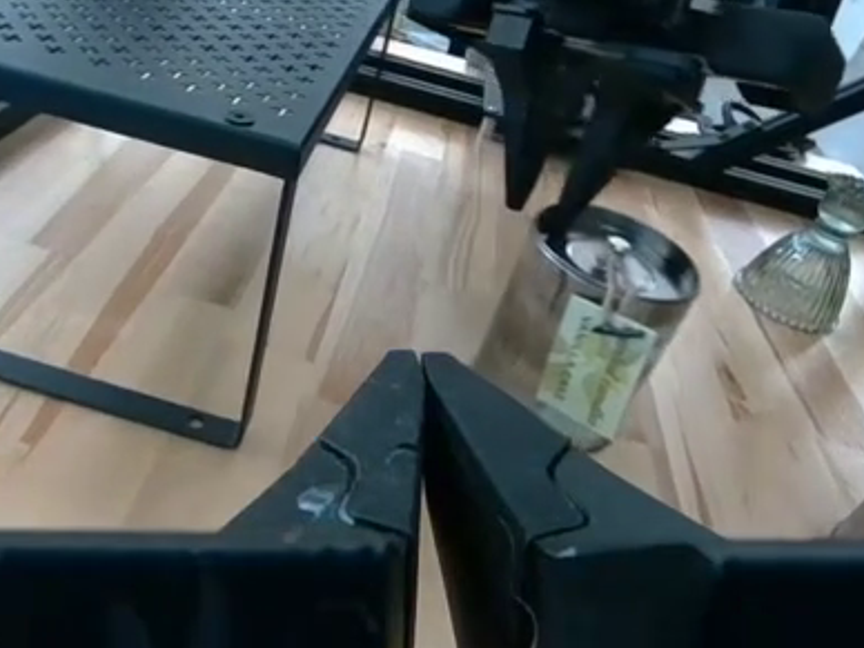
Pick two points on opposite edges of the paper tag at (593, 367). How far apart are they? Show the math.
Physical size ≈ 3.7 cm
Edges: (554, 350), (635, 386)
Apparent size = √((635 - 554)² + (386 - 350)²) = 89 px
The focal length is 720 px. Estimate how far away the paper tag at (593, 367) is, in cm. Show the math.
Depth = focal length × physical size / apparent size = 720 × 3.7 / 89 = 29.9 cm
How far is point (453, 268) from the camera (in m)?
0.44
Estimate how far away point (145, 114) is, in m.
0.22
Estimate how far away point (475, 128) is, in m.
0.64
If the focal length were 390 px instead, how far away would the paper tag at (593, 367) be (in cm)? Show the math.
Depth = focal length × physical size / apparent size = 390 × 3.7 / 89 = 16.2 cm
